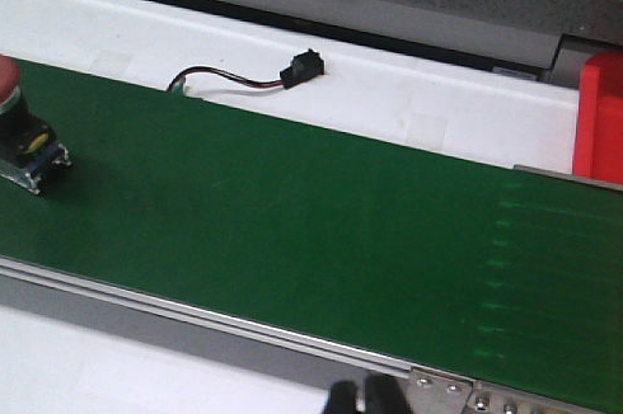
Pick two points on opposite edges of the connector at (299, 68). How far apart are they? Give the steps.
True size ≈ 3.8 cm
Edges: (281, 77), (320, 59)
Apparent size = sqrt((320 - 281)^2 + (77 - 59)^2) = 43 px
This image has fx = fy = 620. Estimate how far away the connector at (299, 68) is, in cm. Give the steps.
Distance from the camera = focal length * true size / apparent size = 620 * 3.8 / 43 = 54.8 cm
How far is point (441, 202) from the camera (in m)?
0.38
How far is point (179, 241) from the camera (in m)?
0.36
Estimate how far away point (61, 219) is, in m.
0.37
